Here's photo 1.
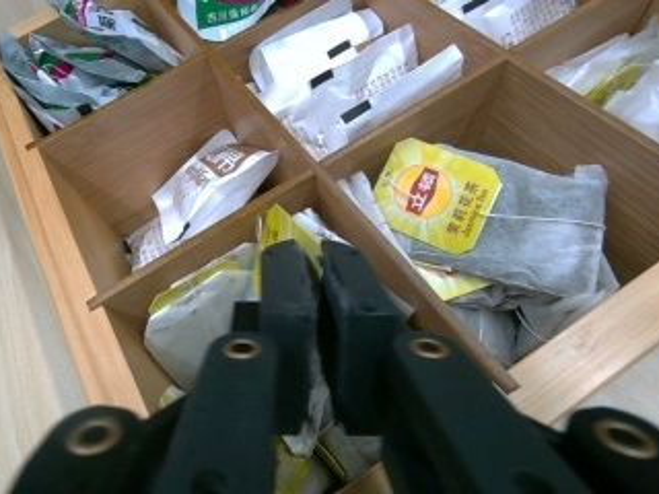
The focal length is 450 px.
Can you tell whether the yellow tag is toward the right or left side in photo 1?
Right.
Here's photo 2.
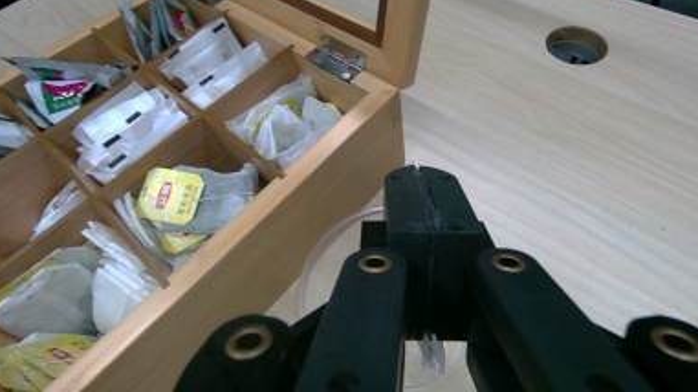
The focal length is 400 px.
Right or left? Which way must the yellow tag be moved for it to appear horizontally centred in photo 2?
Right.
